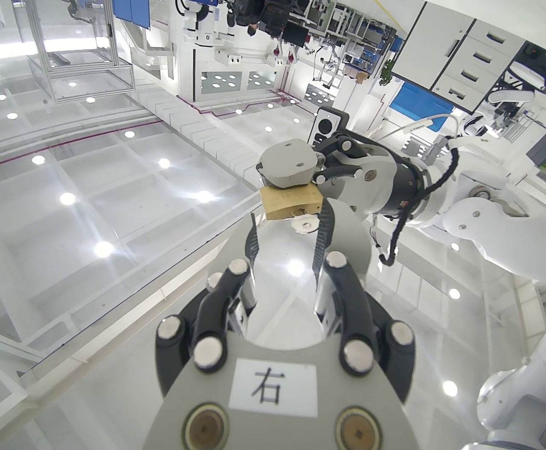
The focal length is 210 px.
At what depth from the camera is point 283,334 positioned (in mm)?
3516

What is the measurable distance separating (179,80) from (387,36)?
5.628 meters

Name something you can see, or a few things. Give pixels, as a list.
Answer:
- lock [291,203]

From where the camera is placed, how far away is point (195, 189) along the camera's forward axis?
472.3cm

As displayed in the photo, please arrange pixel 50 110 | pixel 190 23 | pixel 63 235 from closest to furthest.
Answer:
pixel 190 23 → pixel 63 235 → pixel 50 110

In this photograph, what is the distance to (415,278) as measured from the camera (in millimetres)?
3767

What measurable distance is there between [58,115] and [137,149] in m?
2.661

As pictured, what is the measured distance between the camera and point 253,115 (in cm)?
657.5

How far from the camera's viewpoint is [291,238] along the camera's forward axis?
4430mm

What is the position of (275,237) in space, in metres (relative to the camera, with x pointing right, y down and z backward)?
(0.097, 0.488, -4.394)

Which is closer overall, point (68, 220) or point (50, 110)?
point (68, 220)

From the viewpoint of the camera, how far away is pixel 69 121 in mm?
5125

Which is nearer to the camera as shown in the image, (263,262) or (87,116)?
(263,262)

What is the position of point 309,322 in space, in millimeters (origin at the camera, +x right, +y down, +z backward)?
(686, 1934, -3619)

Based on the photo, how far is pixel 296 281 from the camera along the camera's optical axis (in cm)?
397.5

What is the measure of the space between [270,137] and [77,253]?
209.20 inches

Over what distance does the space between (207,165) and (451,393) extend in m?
6.403

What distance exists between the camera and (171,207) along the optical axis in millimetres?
4364
